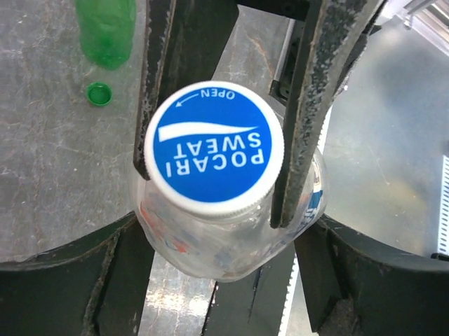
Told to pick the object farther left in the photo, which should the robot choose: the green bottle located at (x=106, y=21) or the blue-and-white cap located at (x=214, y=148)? the green bottle
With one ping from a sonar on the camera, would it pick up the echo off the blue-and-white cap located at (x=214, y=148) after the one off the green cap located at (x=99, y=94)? no
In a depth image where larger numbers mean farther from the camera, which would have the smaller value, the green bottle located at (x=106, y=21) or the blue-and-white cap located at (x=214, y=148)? the blue-and-white cap
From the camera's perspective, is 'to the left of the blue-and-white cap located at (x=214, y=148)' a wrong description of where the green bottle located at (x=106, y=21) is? no
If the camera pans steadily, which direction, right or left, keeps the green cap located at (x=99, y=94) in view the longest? left
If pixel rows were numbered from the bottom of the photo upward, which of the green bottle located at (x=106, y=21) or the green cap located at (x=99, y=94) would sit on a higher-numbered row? the green bottle
